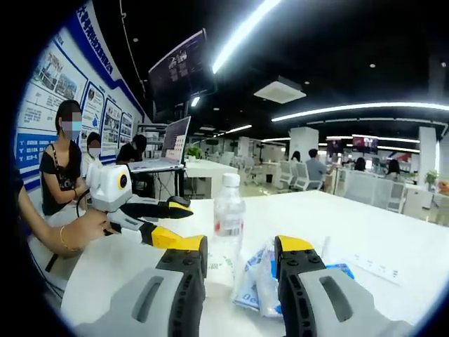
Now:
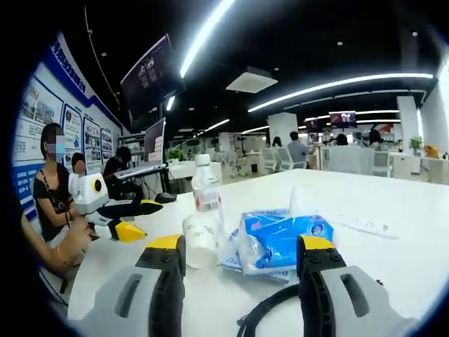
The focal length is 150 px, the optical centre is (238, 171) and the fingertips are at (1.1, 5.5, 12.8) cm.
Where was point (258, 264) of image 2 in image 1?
[279, 308]
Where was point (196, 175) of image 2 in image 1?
[222, 195]
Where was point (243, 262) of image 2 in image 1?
[261, 301]
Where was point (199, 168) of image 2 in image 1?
[226, 189]
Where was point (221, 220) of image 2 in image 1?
[239, 247]
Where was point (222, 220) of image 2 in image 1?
[239, 246]
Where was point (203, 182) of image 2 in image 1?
[229, 208]
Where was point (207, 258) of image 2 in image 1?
[223, 291]
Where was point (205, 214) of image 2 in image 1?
[224, 240]
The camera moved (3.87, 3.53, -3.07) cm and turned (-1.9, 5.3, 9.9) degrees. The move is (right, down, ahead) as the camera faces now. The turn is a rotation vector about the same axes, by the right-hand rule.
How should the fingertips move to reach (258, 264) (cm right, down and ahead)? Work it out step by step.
Match in image 1: (279, 308)
Lens distortion: too large to triangulate
Depth: about 15.3 cm
Right of the camera: about 2.3 cm
Down from the camera: about 11.2 cm
Offset = (right, down, depth) - fingertips = (2.3, 11.2, 15.3) - (1.1, 5.5, 12.8) = (1.2, 5.7, 2.5) cm
If I closed now, would that point be between the fingertips? no
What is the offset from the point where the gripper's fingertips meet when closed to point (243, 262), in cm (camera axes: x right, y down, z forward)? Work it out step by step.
Match in image 1: (261, 301)
Lens distortion: too large to triangulate
Depth: about 17.2 cm
Right of the camera: about 0.5 cm
Down from the camera: about 12.1 cm
Offset = (right, down, depth) - fingertips = (0.5, 12.1, 17.2) - (1.1, 5.5, 12.8) = (-0.6, 6.6, 4.4) cm
If I closed now, would that point be between the fingertips? no
